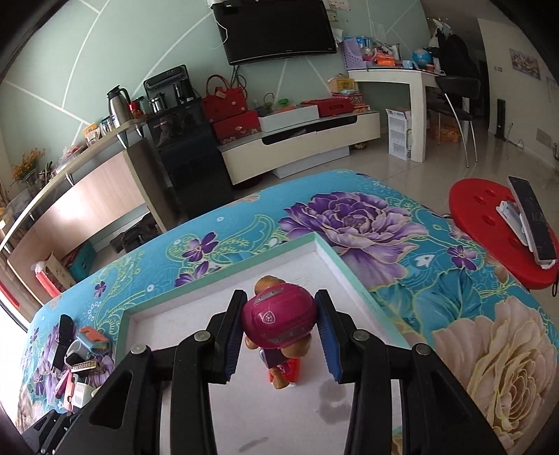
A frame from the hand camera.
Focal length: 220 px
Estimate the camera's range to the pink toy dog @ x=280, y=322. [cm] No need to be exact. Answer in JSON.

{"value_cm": 9}

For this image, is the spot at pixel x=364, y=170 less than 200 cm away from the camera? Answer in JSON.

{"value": true}

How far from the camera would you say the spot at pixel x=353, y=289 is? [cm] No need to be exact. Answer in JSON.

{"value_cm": 21}

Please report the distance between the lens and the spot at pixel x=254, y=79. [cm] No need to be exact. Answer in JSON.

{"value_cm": 126}

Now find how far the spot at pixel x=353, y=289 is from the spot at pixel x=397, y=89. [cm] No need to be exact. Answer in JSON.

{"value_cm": 250}

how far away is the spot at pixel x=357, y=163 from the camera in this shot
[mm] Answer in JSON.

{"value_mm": 1463}

